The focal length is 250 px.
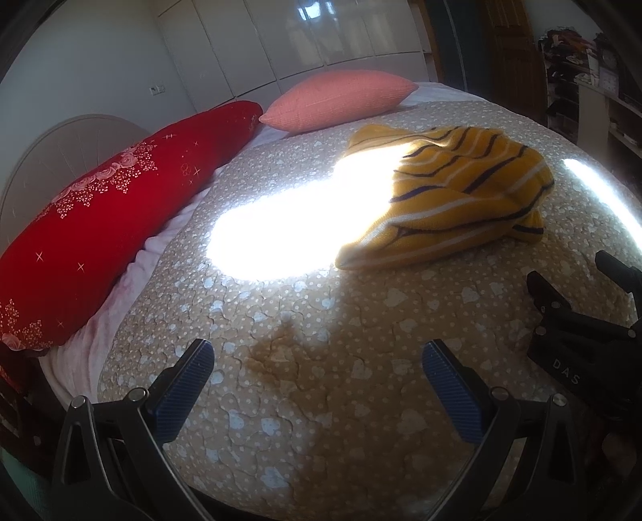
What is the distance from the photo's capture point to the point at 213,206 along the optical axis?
42.1 centimetres

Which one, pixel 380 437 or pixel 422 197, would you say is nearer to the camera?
pixel 380 437

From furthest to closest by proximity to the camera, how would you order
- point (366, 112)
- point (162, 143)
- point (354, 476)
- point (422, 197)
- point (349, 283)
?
point (366, 112) → point (162, 143) → point (349, 283) → point (422, 197) → point (354, 476)

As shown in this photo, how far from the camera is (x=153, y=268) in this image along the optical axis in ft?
1.121

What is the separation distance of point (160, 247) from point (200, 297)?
224 mm

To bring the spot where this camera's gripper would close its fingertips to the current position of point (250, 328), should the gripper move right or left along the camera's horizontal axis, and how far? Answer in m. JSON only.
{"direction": "left", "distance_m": 0.057}

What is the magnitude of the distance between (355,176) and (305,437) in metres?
0.210

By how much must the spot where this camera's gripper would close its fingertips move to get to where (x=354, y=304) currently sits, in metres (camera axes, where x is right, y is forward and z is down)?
(0.026, 0.053, -0.008)

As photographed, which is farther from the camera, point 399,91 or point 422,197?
point 399,91

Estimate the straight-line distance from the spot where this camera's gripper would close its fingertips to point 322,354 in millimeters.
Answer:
39

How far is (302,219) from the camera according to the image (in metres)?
0.289

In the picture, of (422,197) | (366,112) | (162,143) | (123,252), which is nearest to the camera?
(422,197)

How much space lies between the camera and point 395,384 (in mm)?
131

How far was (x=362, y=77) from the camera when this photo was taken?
46.5cm

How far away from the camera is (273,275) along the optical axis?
0.770ft

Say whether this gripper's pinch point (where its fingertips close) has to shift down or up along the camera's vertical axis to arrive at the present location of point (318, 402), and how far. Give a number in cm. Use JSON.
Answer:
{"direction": "down", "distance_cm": 4.8}

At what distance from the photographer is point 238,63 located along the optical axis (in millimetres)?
1466

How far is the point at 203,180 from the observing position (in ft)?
1.779

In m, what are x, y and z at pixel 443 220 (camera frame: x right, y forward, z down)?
(0.087, 0.157, -0.034)

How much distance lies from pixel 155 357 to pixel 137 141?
1.754 meters

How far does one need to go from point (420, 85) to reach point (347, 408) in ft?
4.048

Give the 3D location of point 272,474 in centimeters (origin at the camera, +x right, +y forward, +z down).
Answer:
(-2.9, 10.9, 12.6)

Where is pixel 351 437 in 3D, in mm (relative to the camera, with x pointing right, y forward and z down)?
(18, 116, 97)

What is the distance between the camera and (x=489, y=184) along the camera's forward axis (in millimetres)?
147

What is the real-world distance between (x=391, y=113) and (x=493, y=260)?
0.567 metres

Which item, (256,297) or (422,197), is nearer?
(422,197)

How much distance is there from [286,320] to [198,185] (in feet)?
1.627
